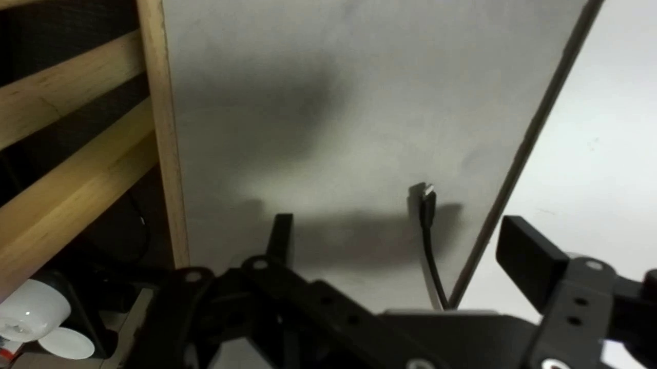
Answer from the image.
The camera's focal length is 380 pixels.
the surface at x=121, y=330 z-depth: 114.5 centimetres.
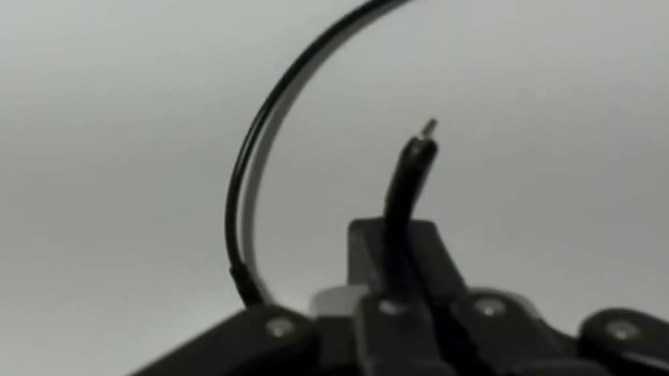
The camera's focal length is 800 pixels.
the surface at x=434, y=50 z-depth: 27.1 centimetres.
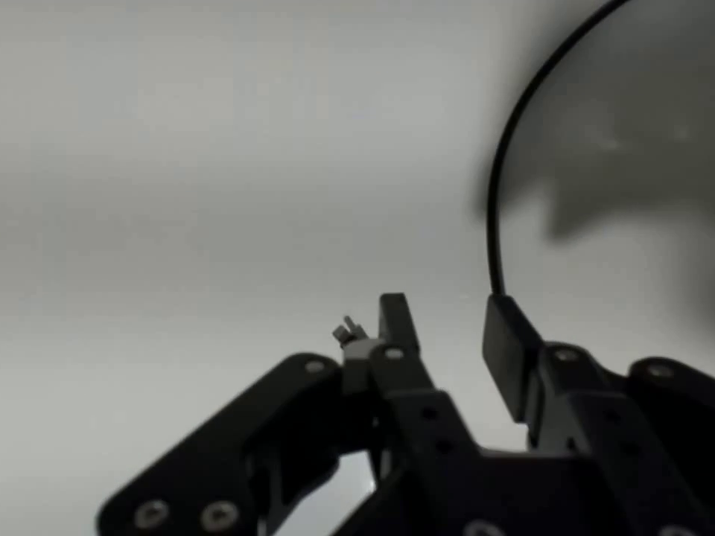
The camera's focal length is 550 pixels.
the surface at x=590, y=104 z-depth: 21.2 centimetres.
